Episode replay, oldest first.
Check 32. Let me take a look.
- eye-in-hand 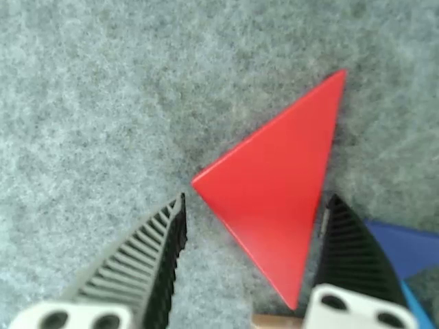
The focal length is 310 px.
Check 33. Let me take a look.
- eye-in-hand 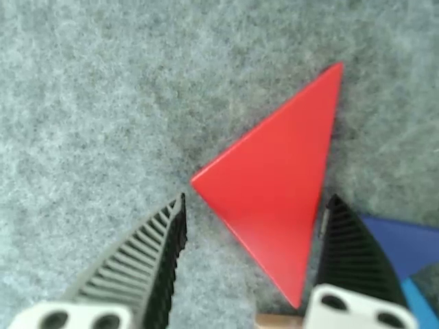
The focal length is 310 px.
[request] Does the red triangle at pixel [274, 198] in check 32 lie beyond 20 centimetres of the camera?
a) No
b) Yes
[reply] a)
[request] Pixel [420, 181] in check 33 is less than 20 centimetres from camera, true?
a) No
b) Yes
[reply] b)
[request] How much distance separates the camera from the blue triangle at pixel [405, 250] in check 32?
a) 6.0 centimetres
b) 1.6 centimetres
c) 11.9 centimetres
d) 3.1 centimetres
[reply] c)
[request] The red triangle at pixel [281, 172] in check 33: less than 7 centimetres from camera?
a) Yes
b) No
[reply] b)
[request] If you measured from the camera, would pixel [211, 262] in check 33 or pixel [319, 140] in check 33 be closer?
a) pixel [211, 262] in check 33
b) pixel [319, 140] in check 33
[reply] b)
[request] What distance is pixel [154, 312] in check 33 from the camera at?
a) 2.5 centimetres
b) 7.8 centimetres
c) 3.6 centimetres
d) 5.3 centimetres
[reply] b)
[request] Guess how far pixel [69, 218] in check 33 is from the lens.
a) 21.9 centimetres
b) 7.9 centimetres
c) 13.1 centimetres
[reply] c)
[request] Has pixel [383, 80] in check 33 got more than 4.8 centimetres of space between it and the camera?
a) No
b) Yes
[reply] b)
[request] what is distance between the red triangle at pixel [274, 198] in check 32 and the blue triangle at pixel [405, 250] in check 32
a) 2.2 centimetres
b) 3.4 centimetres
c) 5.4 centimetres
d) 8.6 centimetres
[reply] c)
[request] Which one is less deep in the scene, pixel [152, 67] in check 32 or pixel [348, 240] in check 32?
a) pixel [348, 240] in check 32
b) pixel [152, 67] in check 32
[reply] a)
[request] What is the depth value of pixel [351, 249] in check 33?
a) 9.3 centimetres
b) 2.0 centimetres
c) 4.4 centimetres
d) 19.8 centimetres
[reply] a)
